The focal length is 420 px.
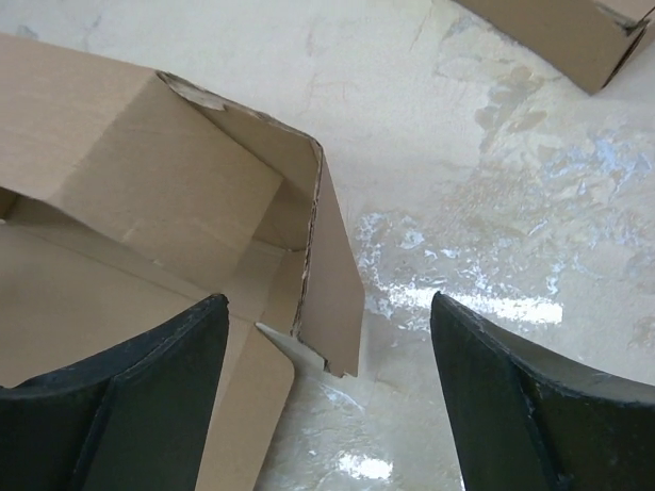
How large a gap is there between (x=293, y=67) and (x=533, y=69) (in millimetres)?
186

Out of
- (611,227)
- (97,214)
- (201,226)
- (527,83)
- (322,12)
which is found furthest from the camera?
(322,12)

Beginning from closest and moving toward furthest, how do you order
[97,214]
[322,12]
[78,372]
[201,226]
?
1. [78,372]
2. [97,214]
3. [201,226]
4. [322,12]

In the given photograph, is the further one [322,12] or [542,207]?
[322,12]

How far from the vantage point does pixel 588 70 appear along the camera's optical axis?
27.9cm

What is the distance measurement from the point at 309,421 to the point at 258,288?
0.325ft

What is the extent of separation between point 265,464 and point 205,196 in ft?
0.673

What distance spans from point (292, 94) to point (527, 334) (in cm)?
25.2

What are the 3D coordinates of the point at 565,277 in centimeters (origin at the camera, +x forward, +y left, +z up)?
(26.8, -15.4, -2.1)

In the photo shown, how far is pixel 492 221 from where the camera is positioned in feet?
0.939

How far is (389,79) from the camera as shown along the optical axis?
1.078 feet

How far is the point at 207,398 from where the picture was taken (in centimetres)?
12.4

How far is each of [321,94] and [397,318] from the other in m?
0.187

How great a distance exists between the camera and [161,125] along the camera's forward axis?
14.3cm

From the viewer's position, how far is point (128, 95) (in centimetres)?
14.0

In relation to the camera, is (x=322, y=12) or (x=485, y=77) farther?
(x=322, y=12)

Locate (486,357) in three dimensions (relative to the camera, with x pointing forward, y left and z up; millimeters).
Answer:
(94, -36, -25)

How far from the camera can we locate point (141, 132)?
0.457 ft

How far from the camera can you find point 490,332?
103 mm

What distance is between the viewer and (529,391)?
0.242 ft

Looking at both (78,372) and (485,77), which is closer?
(78,372)

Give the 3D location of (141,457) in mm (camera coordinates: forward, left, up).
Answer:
(81, 37, -42)
